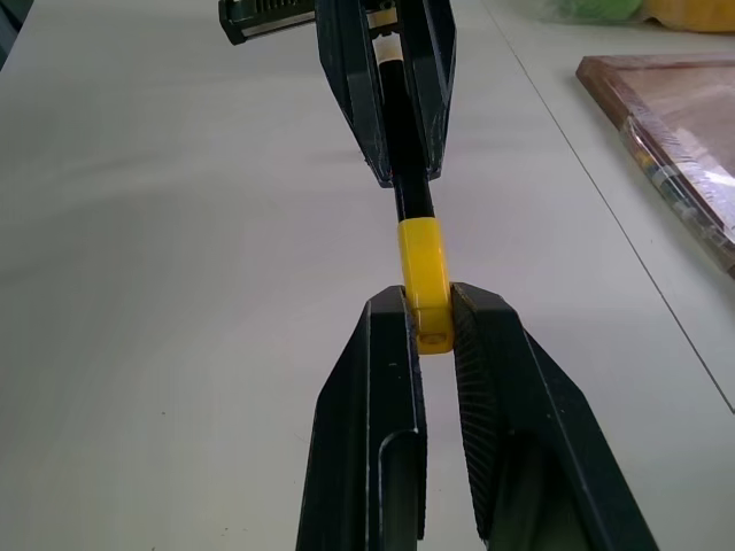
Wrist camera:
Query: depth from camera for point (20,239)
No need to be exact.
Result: roughly 10 in
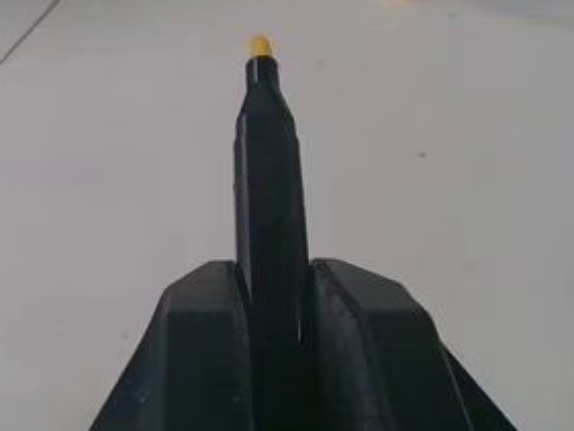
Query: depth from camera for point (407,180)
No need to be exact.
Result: roughly 11 in
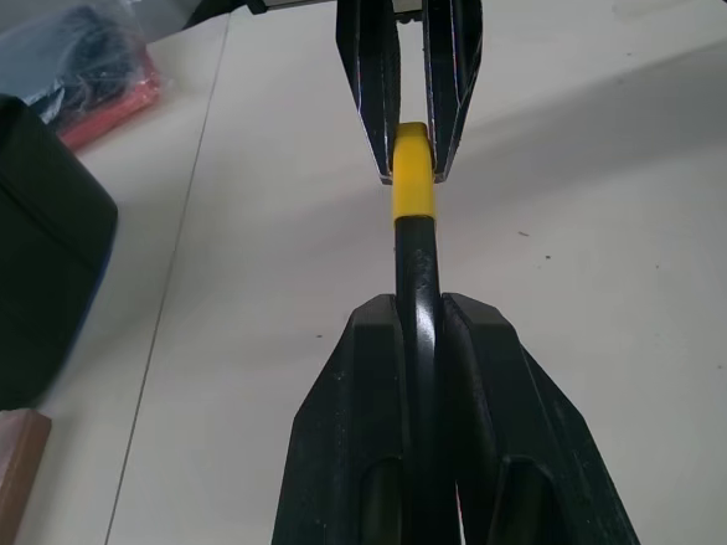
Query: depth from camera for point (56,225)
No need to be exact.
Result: roughly 12 in
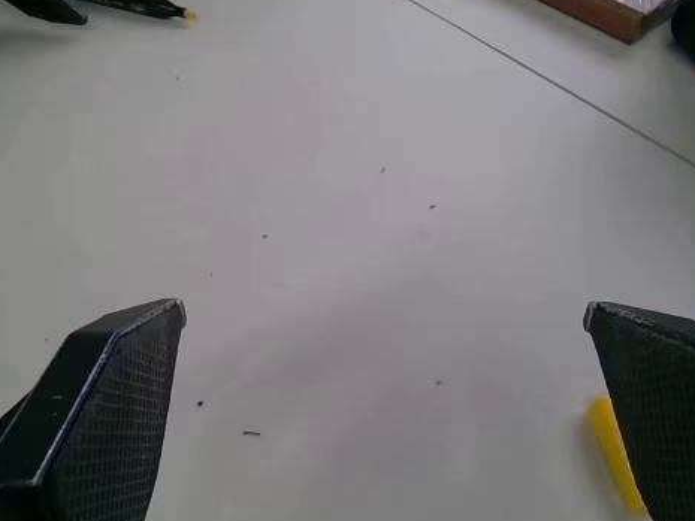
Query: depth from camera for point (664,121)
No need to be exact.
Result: roughly 12 in
